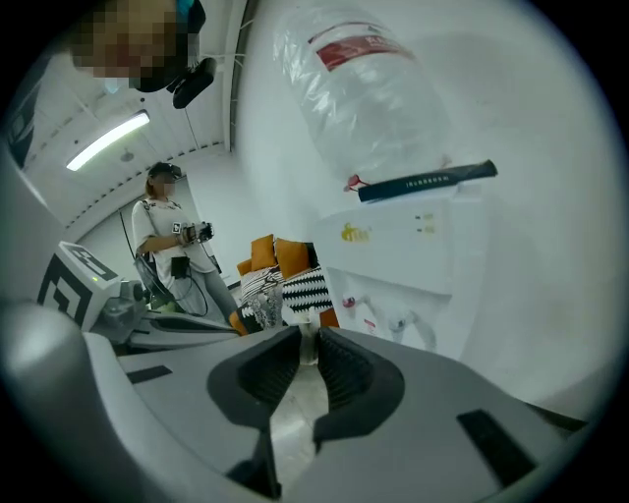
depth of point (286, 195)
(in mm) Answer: approx. 1142 mm
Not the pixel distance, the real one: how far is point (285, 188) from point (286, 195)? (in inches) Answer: approx. 2.2 in
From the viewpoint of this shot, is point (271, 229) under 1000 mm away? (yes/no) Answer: no
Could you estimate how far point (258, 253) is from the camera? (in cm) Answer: approx. 190.4 cm
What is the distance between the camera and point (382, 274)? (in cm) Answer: approx. 18.5 cm
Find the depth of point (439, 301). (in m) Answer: approx. 0.149 m
